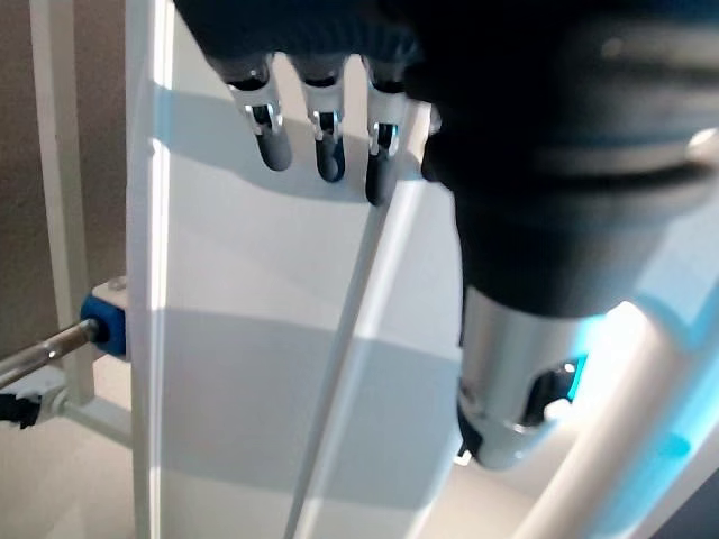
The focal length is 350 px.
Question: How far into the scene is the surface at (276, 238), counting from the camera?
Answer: About 0.180 m.

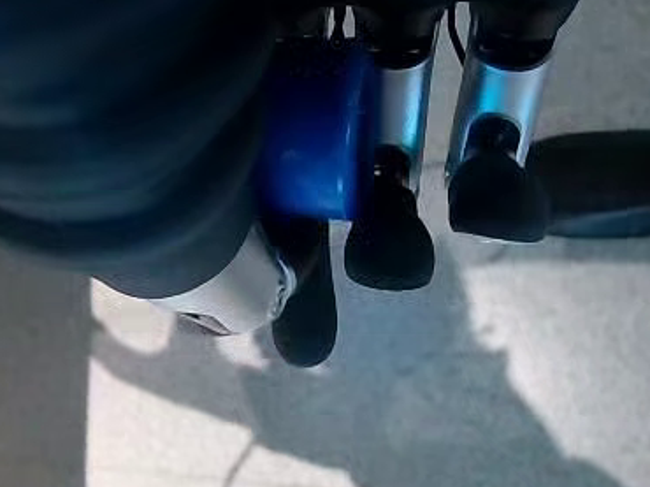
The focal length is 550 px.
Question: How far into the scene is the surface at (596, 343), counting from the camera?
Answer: About 0.425 m.

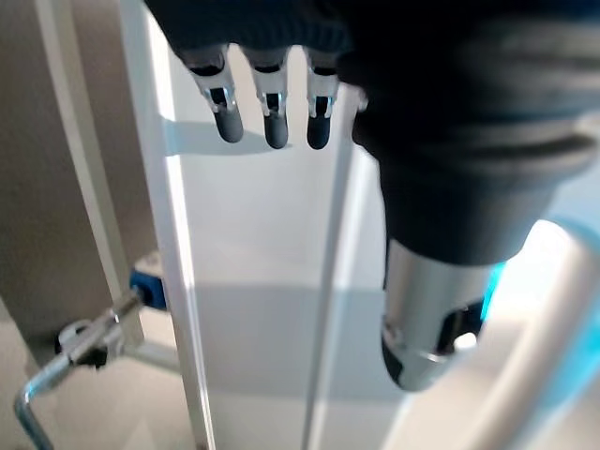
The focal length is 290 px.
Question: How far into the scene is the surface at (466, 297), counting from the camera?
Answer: About 0.062 m.

